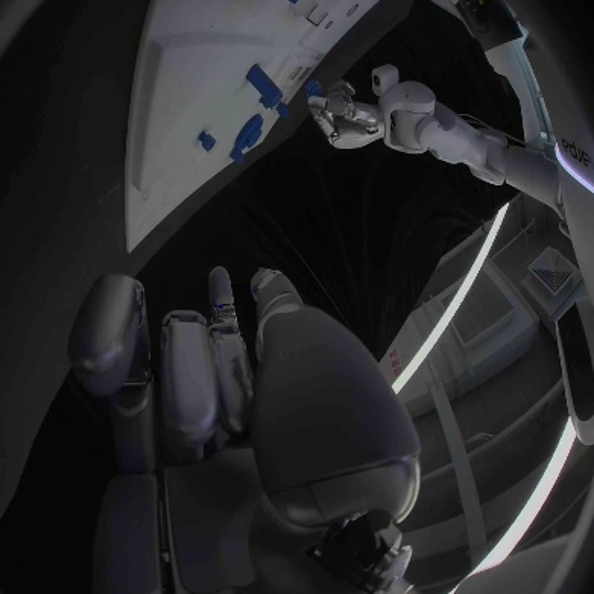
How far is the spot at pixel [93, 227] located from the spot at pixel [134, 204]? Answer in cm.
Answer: About 4.6 centimeters apart.
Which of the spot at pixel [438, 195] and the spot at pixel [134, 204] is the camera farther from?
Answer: The more distant is the spot at pixel [438, 195].
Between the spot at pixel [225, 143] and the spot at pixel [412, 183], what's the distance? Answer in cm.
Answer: Roughly 108.3 centimeters.
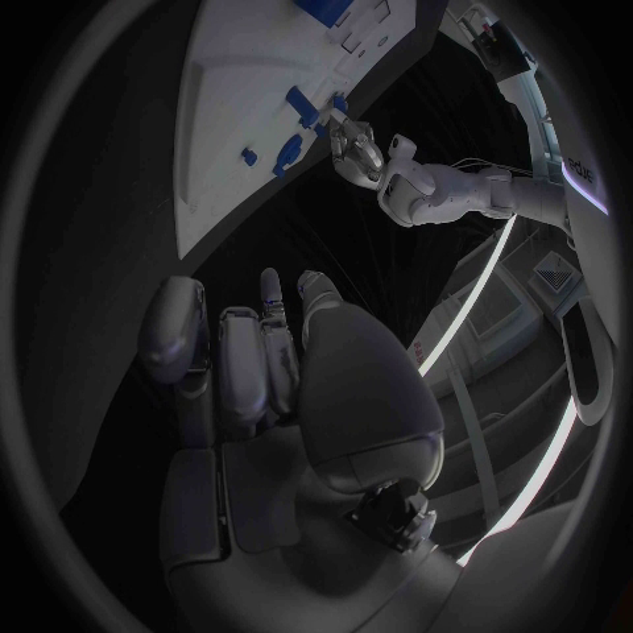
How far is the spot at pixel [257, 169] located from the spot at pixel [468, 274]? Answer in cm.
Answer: About 344.1 centimeters apart.
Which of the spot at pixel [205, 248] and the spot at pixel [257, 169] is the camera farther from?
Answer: The more distant is the spot at pixel [205, 248].
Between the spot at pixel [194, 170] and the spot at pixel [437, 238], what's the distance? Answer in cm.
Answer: Roughly 132.8 centimeters.
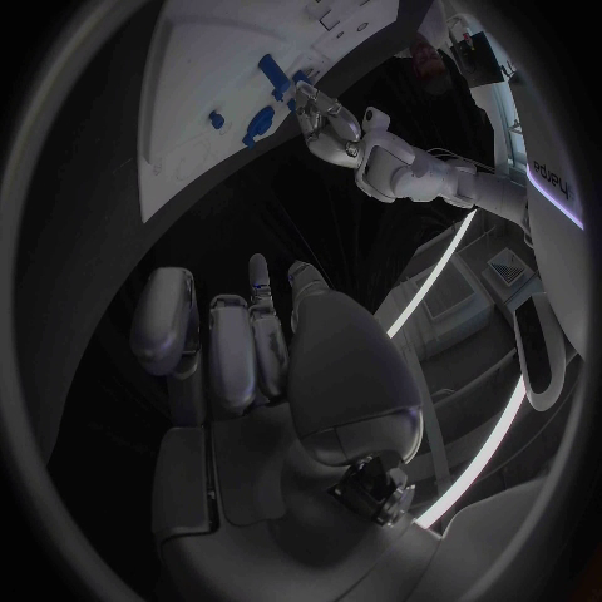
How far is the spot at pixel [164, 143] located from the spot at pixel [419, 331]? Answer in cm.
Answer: About 257.6 centimeters apart.
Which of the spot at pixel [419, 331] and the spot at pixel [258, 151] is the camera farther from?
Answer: The more distant is the spot at pixel [419, 331].
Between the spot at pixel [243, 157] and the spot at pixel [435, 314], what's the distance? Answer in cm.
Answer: Roughly 259.8 centimeters.
